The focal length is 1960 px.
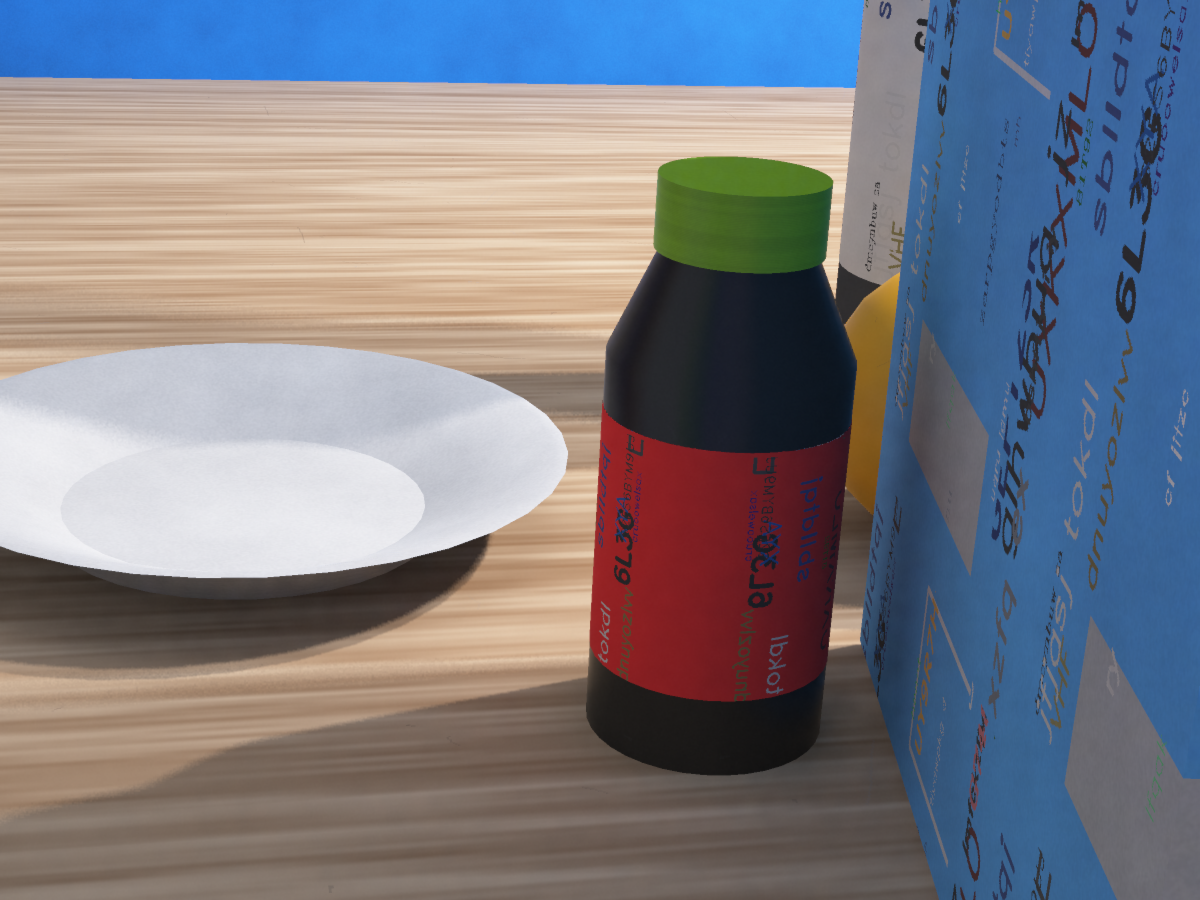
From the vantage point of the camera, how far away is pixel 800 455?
1.093 feet

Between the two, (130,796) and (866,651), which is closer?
(130,796)

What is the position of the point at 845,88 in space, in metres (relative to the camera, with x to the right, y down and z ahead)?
(0.126, -0.186, 1.010)

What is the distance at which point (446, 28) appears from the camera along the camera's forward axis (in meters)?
0.96

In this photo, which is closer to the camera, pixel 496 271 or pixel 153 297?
pixel 153 297

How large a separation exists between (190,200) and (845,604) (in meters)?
0.38

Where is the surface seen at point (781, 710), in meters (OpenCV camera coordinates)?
(0.032, 0.047, 0.351)

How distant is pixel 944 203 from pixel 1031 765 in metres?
0.11

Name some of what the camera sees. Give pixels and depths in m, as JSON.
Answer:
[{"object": "plate", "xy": [261, 465], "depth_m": 0.469}]

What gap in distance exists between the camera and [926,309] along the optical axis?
0.35 metres

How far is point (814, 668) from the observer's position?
13.97 inches

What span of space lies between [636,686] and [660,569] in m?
0.02

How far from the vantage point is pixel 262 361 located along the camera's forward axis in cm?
50.4

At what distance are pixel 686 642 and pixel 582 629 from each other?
64mm

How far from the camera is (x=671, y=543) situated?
0.34m

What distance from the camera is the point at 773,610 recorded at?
0.34 meters

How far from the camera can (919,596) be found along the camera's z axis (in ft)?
1.13

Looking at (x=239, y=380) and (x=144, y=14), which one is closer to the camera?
(x=239, y=380)
